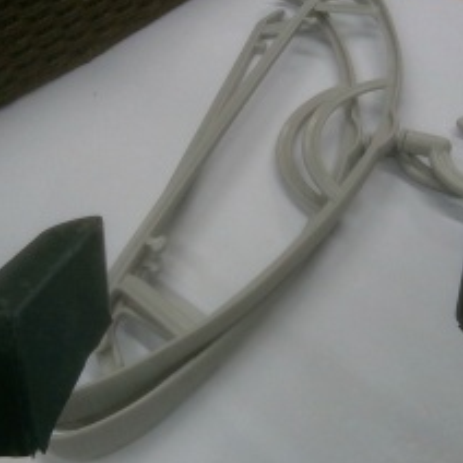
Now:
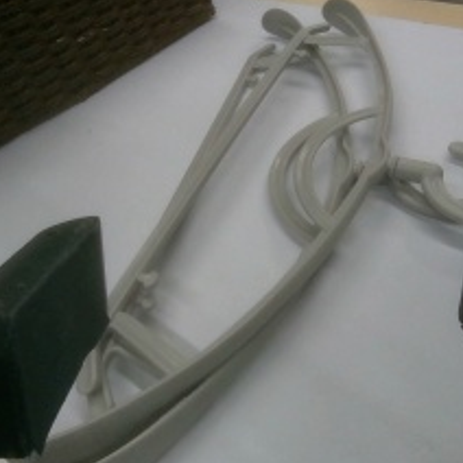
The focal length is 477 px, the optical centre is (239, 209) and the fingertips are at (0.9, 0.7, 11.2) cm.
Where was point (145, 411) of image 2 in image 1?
[153, 371]
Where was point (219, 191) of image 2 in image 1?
[226, 158]
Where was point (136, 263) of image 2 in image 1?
[143, 228]
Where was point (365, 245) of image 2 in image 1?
[371, 216]
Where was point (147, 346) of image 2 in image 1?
[155, 307]
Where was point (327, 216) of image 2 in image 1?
[334, 186]
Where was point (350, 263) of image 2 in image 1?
[355, 232]
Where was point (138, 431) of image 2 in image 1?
[147, 390]
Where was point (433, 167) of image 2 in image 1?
[441, 140]
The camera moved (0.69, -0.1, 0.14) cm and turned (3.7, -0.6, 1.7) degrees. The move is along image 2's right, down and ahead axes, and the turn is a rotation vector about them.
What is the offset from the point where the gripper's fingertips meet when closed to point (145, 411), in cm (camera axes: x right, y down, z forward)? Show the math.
Same point in image 1: (153, 371)
Lens distortion: small
With the camera's turn undone = (153, 371) rotated by (-3.7, 0.6, -1.7) degrees = (162, 408)
Disparity in x = 162 - 145 = 17 px
Pixels from centre = 162 - 239 = -77 px
Depth = (focal length · move right - pixels from centre · move ahead) / disparity = (477 · 0.69 - (-77) · 0.14) / 17 = (329.13 - (-10.78)) / 17 = 339.91 / 17 = 20.0 cm
Right of the camera = (x - centre x) · depth / focal length = (145 - 239) · 20.0 / 477 = -3.9 cm
Down from the camera = (y - centre y) · depth / focal length = (411 - 209) · 20.0 / 477 = 8.5 cm
From the fingertips = (right, down, depth) - fingertips = (-3.9, 8.5, 20.0) - (0.9, 0.7, 11.2) = (-4.8, 7.8, 8.8) cm
Is that point where the fingertips would close? no
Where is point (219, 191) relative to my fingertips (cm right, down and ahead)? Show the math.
Same point in image 1: (226, 158)
Lens distortion: small
With the camera's turn undone = (226, 158) rotated by (-3.7, 0.6, -1.7) degrees = (230, 189)
Disparity in x = 230 - 219 = 11 px
Pixels from centre = 230 - 239 = -9 px
Depth = (focal length · move right - pixels from centre · move ahead) / disparity = (477 · 0.69 - (-9) · 0.14) / 11 = (329.13 - (-1.26)) / 11 = 330.39 / 11 = 30.0 cm
Right of the camera = (x - centre x) · depth / focal length = (219 - 239) · 30.0 / 477 = -1.3 cm
Down from the camera = (y - centre y) · depth / focal length = (191 - 209) · 30.0 / 477 = -1.1 cm
From the fingertips = (right, down, depth) - fingertips = (-1.3, -1.1, 30.0) - (0.9, 0.7, 11.2) = (-2.2, -1.8, 18.8) cm
Is that point where the fingertips would close? no
